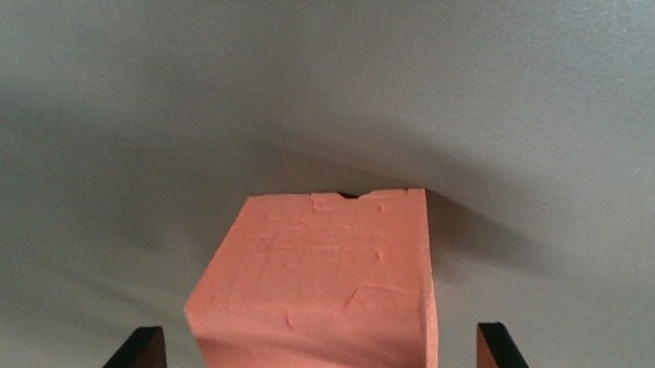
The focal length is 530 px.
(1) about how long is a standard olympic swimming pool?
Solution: about 50 metres
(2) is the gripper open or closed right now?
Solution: it's open
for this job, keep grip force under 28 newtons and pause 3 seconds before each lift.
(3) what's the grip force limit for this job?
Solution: the grip force should stay under 28 newtons.
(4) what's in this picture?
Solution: a worn orange-pink block with a nicked edge sits on a plain grey surface, with two dark gripper tips poking in at the bottom.
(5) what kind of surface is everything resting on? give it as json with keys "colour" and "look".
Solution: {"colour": "grey", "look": "plain and mostly smooth"}
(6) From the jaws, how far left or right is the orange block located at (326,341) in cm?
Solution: right by 0.3 centimeters
